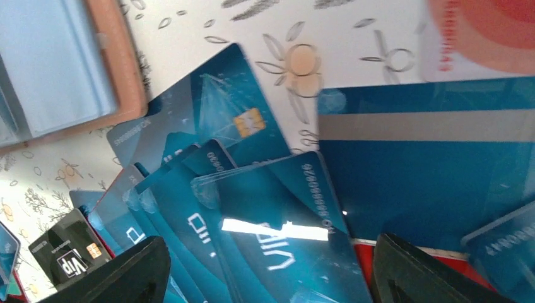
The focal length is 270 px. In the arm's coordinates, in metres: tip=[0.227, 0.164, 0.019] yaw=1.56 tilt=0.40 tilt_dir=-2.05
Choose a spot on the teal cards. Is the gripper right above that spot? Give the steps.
Teal cards: pixel (284, 214)
Spot straight below the gripper: (285, 233)
Gap right in the picture ~ 0.000 m
Gap up in the picture ~ 0.008 m
Picture right, in the arm's axes = (cos(yaw), sin(yaw)) = (cos(1.56), sin(1.56)) = (0.011, 1.000)
Picture up, in the arm's axes = (-sin(yaw), cos(yaw)) = (-1.000, 0.011)
Move = gap right * picture right + gap up * picture up = 0.000 * (0.011, 1.000) + 0.008 * (-1.000, 0.011) = (-0.008, 0.000) m
New position = tip + move = (0.227, 0.164) + (-0.008, 0.000) = (0.219, 0.164) m
Distance to move = sqrt((-0.008)**2 + 0.000**2) = 0.008 m
Lined up (within 0.02 m)? 0.008 < 0.02, so yes
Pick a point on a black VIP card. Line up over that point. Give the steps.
Black VIP card: pixel (69, 255)
Spot straight below the gripper: (285, 233)
Gap right in the picture ~ -0.148 m
Gap up in the picture ~ -0.049 m
Picture right, in the arm's axes = (cos(yaw), sin(yaw)) = (cos(1.56), sin(1.56)) = (0.011, 1.000)
Picture up, in the arm's axes = (-sin(yaw), cos(yaw)) = (-1.000, 0.011)
Move = gap right * picture right + gap up * picture up = -0.148 * (0.011, 1.000) + (-0.049) * (-1.000, 0.011) = (0.047, -0.149) m
New position = tip + move = (0.227, 0.164) + (0.047, -0.149) = (0.274, 0.015) m
Distance to move = sqrt(0.047**2 + (-0.149)**2) = 0.156 m
Lined up to begin with (within 0.02 m)? 0.156 >= 0.02, so no
